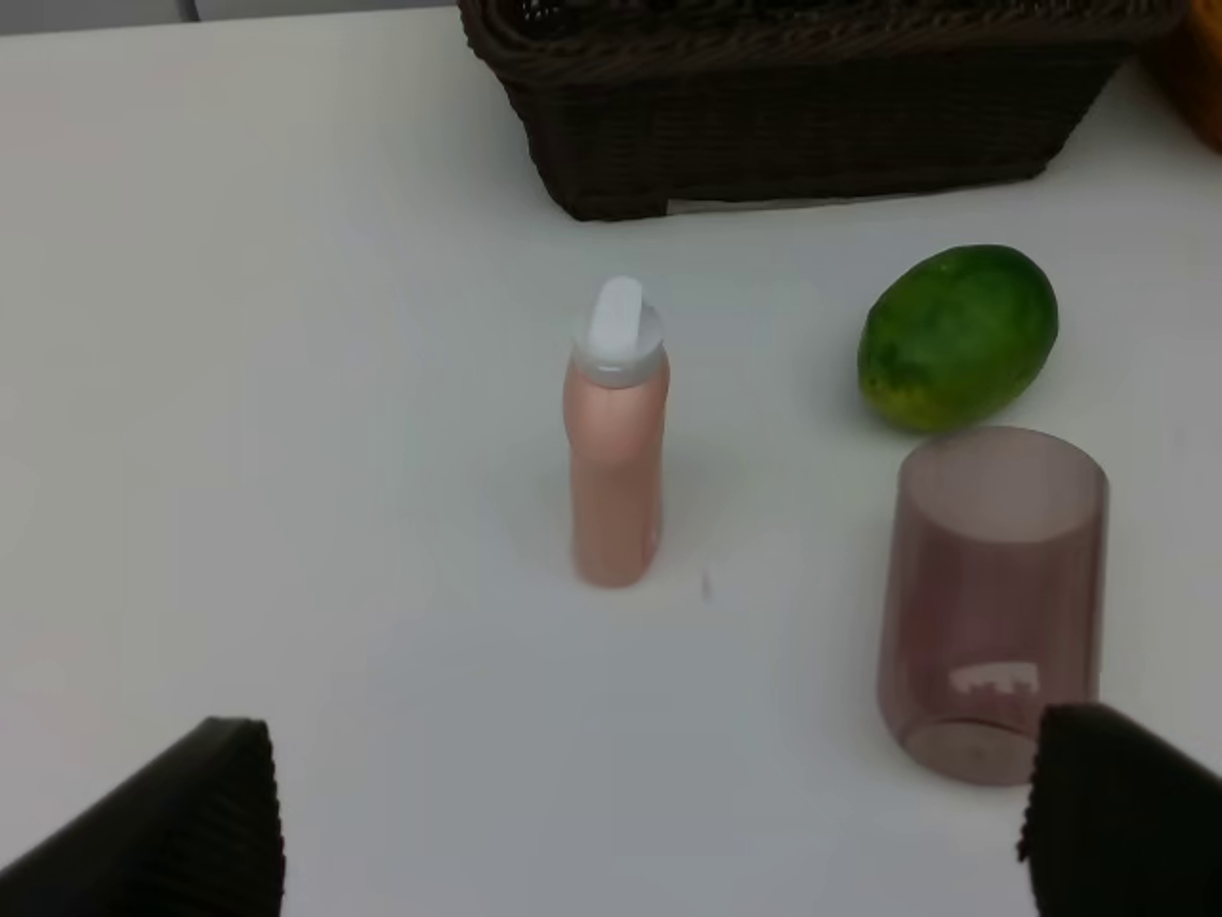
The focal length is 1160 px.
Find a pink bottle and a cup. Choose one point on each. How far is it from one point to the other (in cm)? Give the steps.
Pink bottle: at (615, 449), depth ≈ 34.7 cm
Cup: at (990, 602), depth ≈ 33.6 cm
Offset across the image ≈ 11.6 cm
Depth offset = 34.7 − 33.6 = 1.1 cm
Total distance = √(offset across the image² + depth offset²) = √(11.6² + 1.1²) = 11.7 cm
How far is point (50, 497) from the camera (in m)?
0.444
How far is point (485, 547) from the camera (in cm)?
42.3
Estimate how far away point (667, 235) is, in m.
0.525
